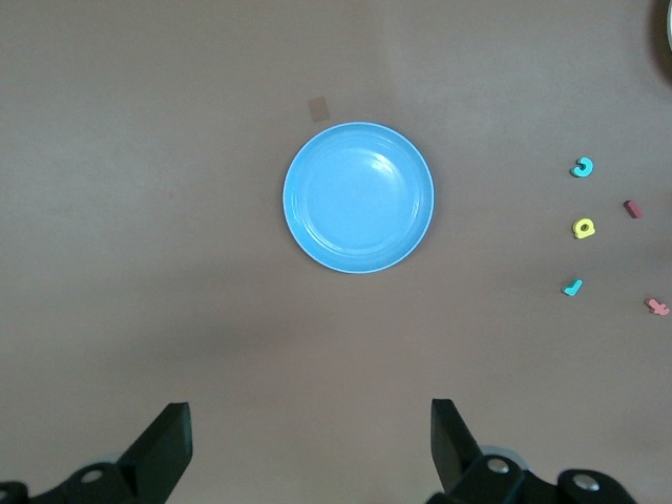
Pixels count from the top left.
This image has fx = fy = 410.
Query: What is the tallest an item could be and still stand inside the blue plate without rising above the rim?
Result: 0.6 inches
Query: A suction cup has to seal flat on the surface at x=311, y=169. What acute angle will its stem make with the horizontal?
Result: 69°
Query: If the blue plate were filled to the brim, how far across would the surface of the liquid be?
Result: 7.3 inches
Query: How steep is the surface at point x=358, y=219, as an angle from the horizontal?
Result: 1°
